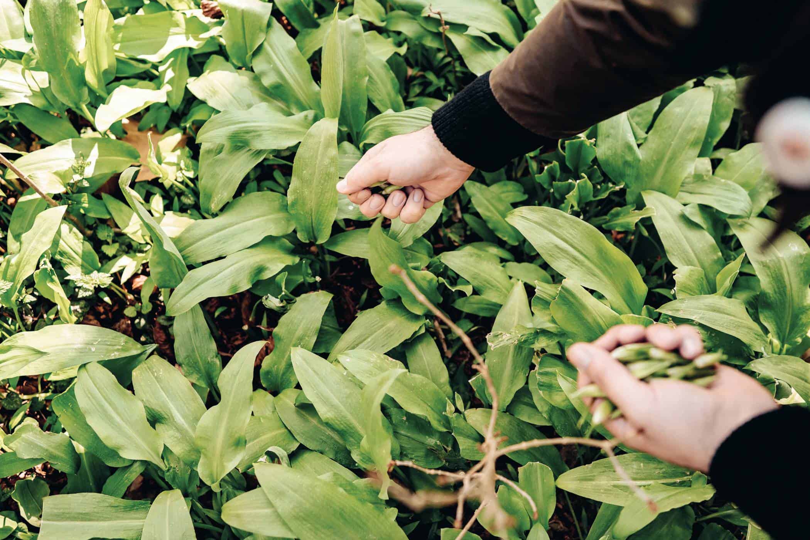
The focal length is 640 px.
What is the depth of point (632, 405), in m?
0.380
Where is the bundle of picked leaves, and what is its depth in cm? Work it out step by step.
Position in the image: (651, 369)
Edge pixels: (575, 395), (721, 351)
Apparent span = √((721 − 575)² + (395 − 351)²) = 152 px
Physical span ≈ 9.3 cm
Distance = focal length × physical span / apparent span = 640 × 9.3 / 152 = 39.2 cm
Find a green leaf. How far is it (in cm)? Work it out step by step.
Position in the image: (227, 419)
Edge pixels: (209, 485), (251, 342)
Apparent span = √((251 − 209)² + (485 − 342)²) = 149 px
Physical span ≈ 12.7 cm
Distance = focal length × physical span / apparent span = 640 × 12.7 / 149 = 54.6 cm
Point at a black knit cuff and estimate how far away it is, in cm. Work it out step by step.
Position in the image: (483, 128)
Edge pixels: (442, 107), (530, 151)
Apparent span = √((530 − 442)² + (151 − 107)²) = 98 px
Physical span ≈ 8.8 cm
Distance = focal length × physical span / apparent span = 640 × 8.8 / 98 = 57.5 cm
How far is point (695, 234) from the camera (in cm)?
64.7
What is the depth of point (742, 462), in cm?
37.0
